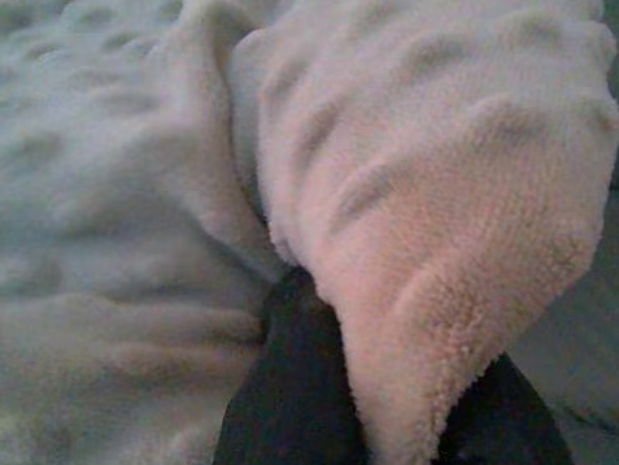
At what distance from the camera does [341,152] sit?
0.259 ft

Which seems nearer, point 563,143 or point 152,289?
point 563,143

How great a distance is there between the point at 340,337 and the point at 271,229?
3.3 centimetres

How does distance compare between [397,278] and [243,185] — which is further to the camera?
[243,185]

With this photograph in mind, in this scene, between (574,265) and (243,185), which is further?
(243,185)

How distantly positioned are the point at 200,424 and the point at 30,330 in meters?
0.030

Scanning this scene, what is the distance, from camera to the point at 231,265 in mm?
99

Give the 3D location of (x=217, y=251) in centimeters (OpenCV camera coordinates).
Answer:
(-1.7, 0.4, 9.9)

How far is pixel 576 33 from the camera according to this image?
9.5cm

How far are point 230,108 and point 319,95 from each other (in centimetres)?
3.0

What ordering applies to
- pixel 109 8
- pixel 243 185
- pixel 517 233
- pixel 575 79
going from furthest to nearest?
pixel 109 8 > pixel 243 185 > pixel 575 79 > pixel 517 233

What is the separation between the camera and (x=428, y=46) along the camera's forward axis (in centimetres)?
8.2

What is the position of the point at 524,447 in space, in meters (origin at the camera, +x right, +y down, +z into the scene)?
(0.023, 0.023, 0.055)

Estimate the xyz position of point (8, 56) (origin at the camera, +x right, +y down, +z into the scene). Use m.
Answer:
(-0.081, -0.047, 0.144)

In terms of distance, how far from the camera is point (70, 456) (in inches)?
2.79

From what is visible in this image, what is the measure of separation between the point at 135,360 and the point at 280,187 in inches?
1.43

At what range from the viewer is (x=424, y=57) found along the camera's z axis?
8.1 centimetres

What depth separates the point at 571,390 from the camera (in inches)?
15.91

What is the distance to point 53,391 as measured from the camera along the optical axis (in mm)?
74

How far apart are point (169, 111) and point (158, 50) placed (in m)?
0.028

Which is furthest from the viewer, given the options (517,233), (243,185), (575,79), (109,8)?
(109,8)

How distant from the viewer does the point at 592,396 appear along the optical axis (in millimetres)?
399

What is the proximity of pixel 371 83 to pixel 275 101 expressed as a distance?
0.023 metres
